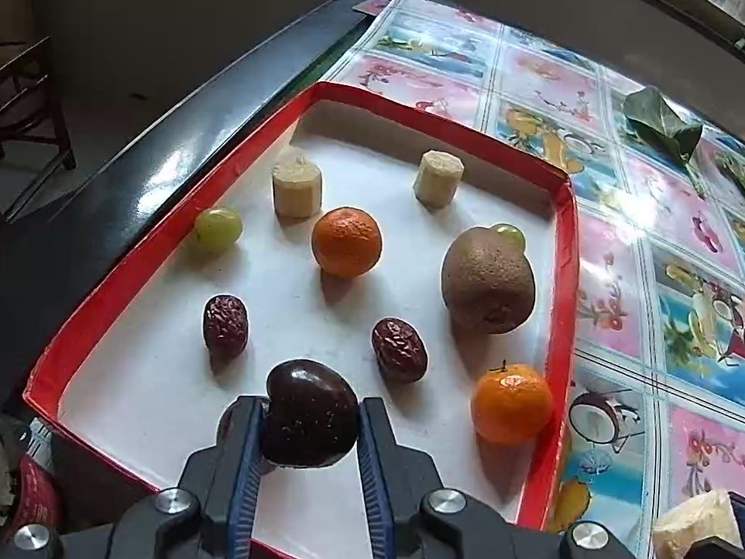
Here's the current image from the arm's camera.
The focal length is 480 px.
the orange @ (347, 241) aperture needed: 3.4cm
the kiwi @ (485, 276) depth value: 21.2cm
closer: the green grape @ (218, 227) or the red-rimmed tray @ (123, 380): The red-rimmed tray
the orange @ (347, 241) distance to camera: 22.9cm
